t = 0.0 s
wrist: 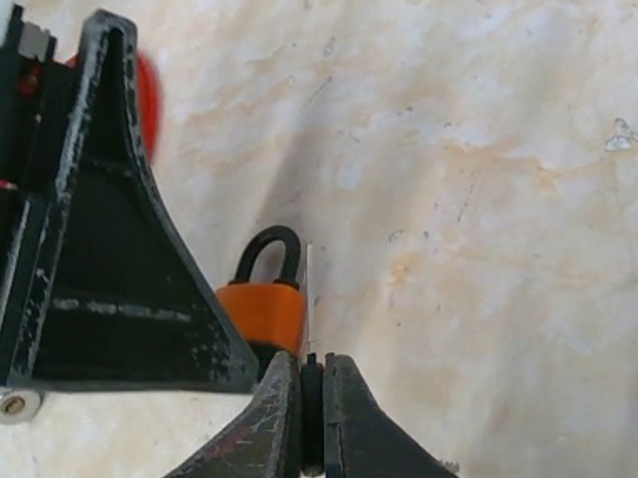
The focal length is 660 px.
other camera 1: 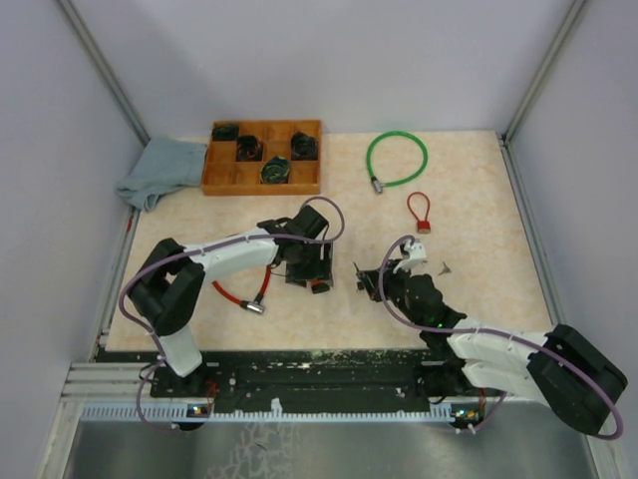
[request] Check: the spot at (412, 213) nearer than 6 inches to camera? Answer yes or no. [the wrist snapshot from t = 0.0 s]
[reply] no
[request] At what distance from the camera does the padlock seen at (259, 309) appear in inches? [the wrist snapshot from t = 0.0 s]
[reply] 10
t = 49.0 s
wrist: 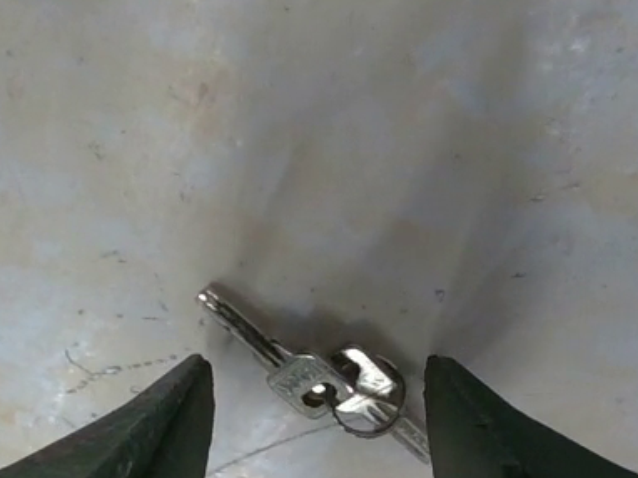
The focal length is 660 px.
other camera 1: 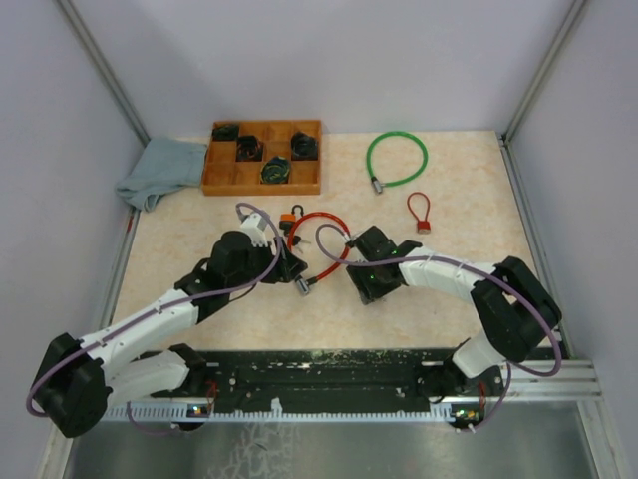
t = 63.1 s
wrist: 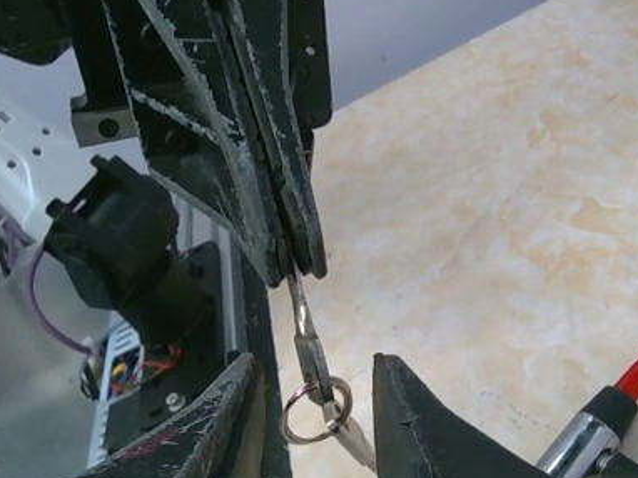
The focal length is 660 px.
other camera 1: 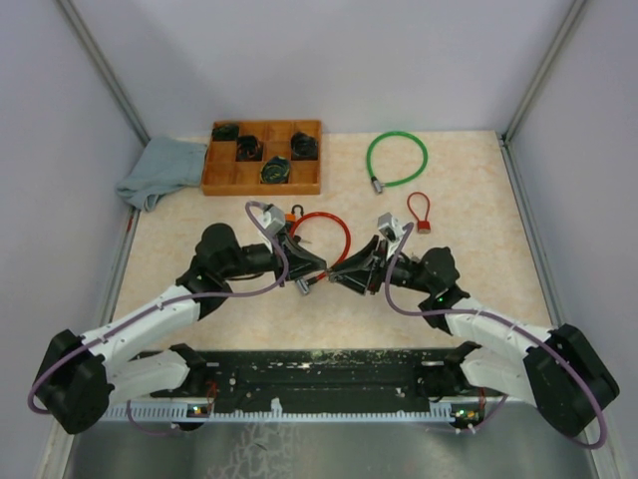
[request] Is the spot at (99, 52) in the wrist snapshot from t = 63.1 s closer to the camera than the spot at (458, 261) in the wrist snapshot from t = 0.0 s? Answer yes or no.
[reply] yes
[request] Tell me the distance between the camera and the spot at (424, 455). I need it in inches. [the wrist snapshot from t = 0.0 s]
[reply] 3
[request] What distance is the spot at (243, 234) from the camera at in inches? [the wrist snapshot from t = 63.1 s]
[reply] 6
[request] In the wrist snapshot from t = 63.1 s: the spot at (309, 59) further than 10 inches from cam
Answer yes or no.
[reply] no
